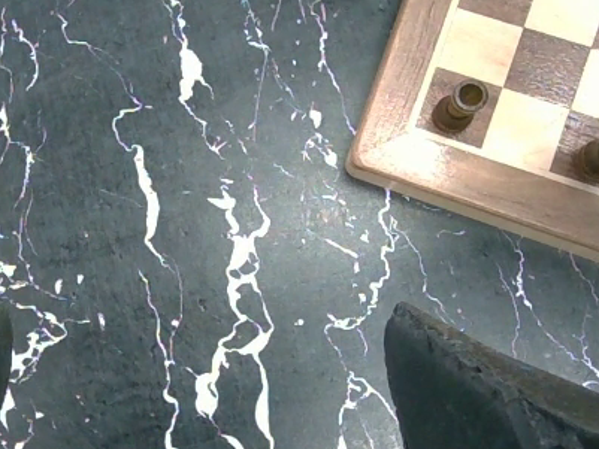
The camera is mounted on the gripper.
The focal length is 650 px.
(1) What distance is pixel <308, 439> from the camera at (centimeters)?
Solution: About 30.9 cm.
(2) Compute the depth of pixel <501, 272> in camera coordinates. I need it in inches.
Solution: About 12.7 in.
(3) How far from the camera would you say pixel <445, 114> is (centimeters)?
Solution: About 29.3 cm.
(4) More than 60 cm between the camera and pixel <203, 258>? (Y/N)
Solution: N.
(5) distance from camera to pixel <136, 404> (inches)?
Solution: About 12.1 in.
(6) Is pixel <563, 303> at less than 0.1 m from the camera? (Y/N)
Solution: N.
